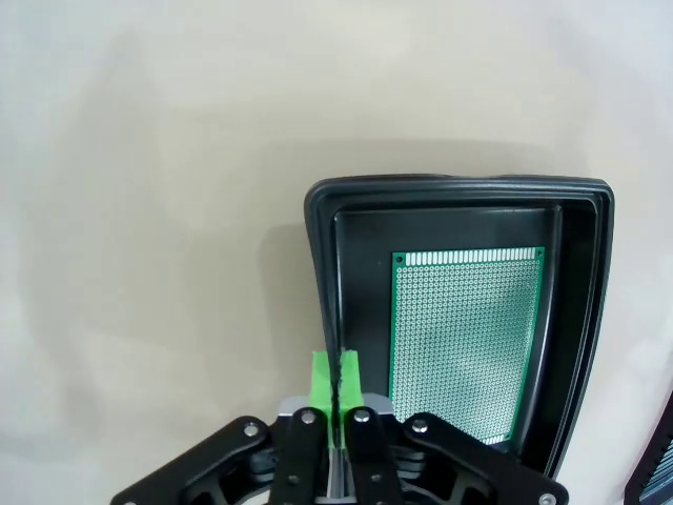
- What's the depth of the tray near (321,262) in this frame?
- roughly 4.8 inches
- Estimate how far from the lens the spot at (394,326) is.
- roughly 6.7 inches
- Report the depth value at the spot at (154,57).
- roughly 5.1 inches
- Compute the norm of the vector from the spot at (405,374) to the tray near (321,262).
- roughly 3.4 inches
- Check if the spot at (229,472) is closer to camera than the spot at (160,376).
- yes
- If I'm looking through this camera, how far away is the spot at (404,284)?
- roughly 6.5 inches
